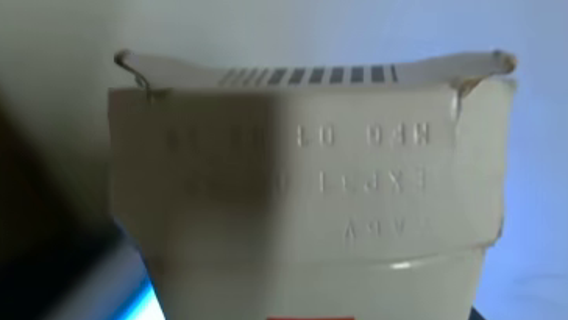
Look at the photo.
Is distance camera to the surface at x=320, y=217 smaller than 10 cm? Yep.
Please determine how far apart the surface at x=364, y=236 and the surface at x=177, y=192 are. Round it. The direct distance between the surface at x=364, y=236 and the surface at x=177, y=192 works out to 2 cm.
What is the true 3D distance from the surface at x=320, y=217 to the surface at x=49, y=167? Round it. The estimated distance from the surface at x=49, y=167 to the surface at x=320, y=217 is 17 cm.
distance from the surface at x=5, y=214 to the surface at x=429, y=311? Round it. Straight-line distance, the surface at x=5, y=214 to the surface at x=429, y=311: 17 cm.
How far away does the surface at x=5, y=214 sit from the point where this was shot? Round it. The surface at x=5, y=214 is at a depth of 19 cm.
